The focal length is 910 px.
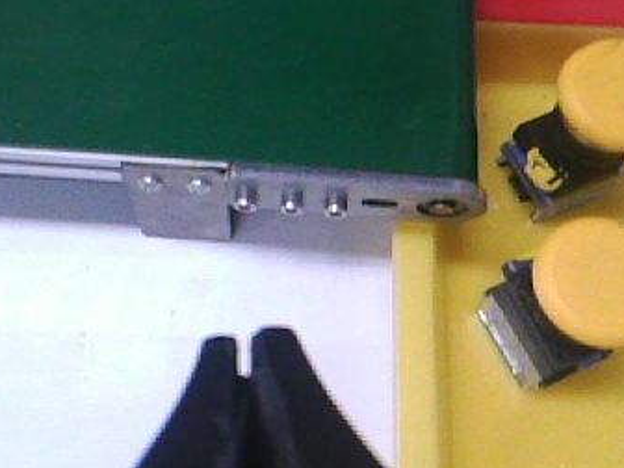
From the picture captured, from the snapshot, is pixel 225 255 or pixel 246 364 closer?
pixel 246 364

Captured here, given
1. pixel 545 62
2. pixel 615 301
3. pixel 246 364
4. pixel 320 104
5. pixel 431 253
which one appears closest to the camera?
pixel 246 364

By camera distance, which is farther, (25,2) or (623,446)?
(623,446)

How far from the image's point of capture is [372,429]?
12.93 inches

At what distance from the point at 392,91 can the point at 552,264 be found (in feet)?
0.24

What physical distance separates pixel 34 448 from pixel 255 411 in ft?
0.81

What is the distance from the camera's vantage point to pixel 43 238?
0.34 m

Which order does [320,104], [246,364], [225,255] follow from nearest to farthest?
[246,364] → [320,104] → [225,255]

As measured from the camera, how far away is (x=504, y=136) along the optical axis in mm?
368

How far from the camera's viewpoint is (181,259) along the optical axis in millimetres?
342

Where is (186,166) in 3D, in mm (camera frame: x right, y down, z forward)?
(-39, -21, 280)

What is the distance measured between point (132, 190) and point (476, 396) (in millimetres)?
141

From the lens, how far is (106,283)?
33.8cm

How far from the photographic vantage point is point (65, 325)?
331mm

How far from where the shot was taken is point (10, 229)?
341 millimetres

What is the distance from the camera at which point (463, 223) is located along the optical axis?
355 mm

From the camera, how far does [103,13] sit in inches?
11.58

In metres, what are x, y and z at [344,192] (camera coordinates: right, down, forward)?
(0.010, -0.013, 0.286)

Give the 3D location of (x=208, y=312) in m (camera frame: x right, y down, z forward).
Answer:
(-0.038, 0.029, 0.337)

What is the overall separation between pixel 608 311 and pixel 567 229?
0.03 meters

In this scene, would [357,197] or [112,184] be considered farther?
[112,184]

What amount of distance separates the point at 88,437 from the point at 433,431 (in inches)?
4.62

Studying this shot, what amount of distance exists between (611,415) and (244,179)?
157 mm
